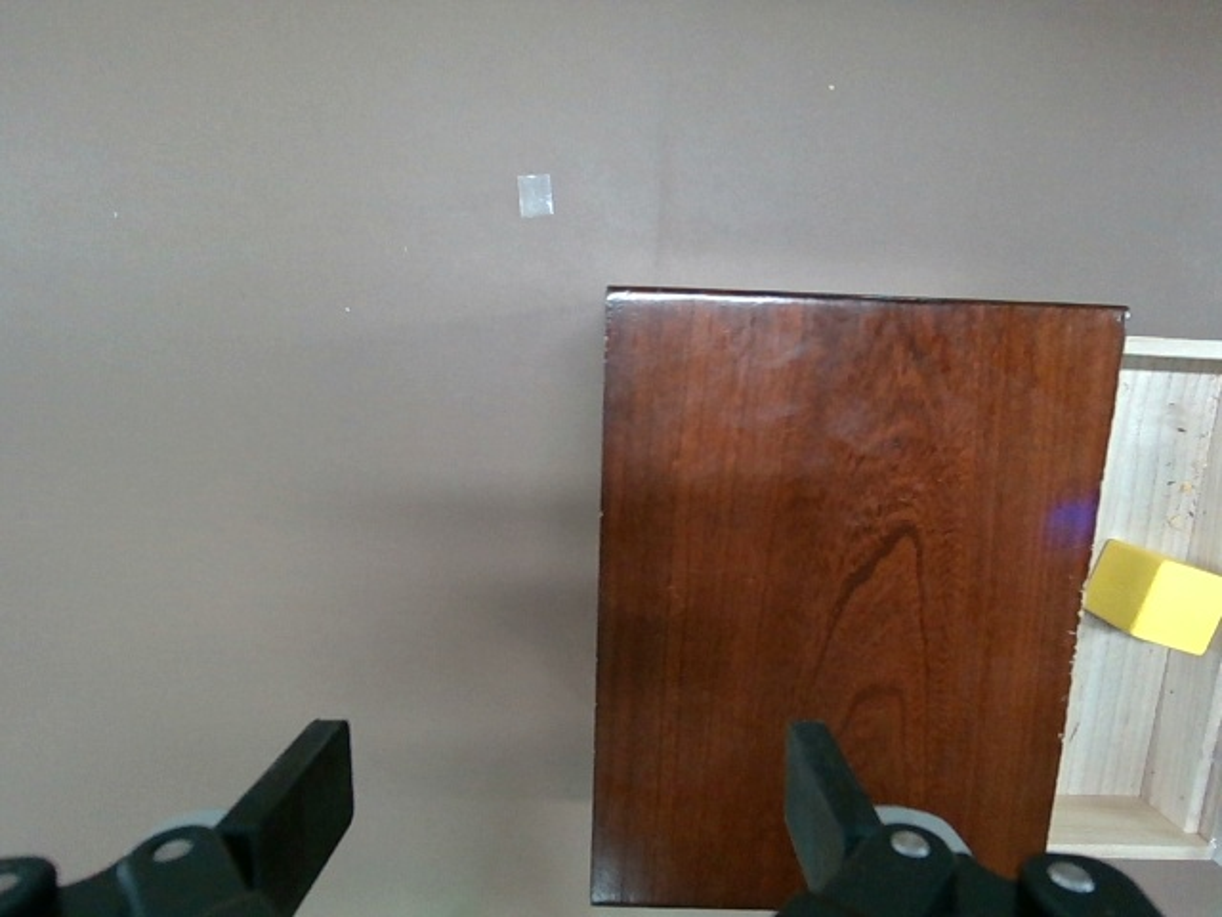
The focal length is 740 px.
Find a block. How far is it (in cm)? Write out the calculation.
Pixel: (1156, 595)
Edges: (1140, 638), (1170, 557)
Apparent size = √((1170 - 1140)² + (638 - 557)²) = 86 px
Real size ≈ 5.1 cm
Depth = focal length × real size / apparent size = 740 × 5.1 / 86 = 43.9 cm
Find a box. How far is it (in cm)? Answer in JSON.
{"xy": [860, 575], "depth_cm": 38.2}
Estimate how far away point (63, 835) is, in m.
0.64
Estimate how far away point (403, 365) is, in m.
0.57
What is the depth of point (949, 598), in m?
0.39
